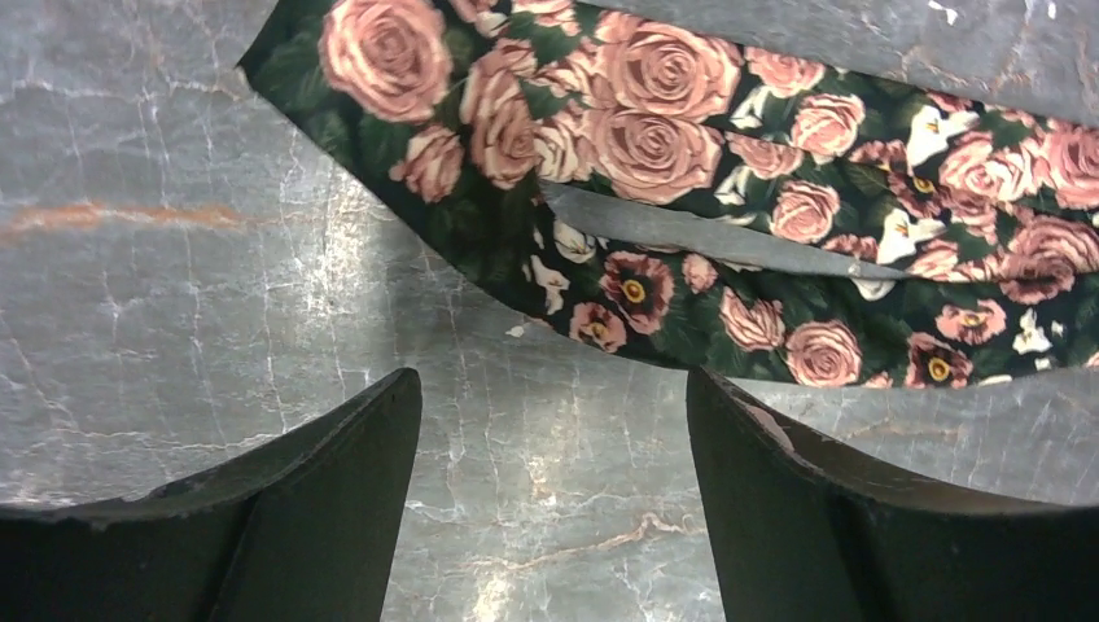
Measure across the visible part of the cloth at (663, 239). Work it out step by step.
True size ~ 8.6 cm
Opposite edges: (634, 358), (713, 37)
Apparent size = sqrt((713 - 634)**2 + (358 - 37)**2) = 331 px
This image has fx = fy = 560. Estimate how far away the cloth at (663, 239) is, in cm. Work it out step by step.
Depth = focal length * true size / apparent size = 560 * 8.6 / 331 = 14.5 cm
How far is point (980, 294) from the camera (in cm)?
17.0
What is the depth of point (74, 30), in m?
0.13
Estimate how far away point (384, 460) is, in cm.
11.8
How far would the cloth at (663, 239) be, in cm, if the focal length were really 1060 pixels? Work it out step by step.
Depth = focal length * true size / apparent size = 1060 * 8.6 / 331 = 27.5 cm
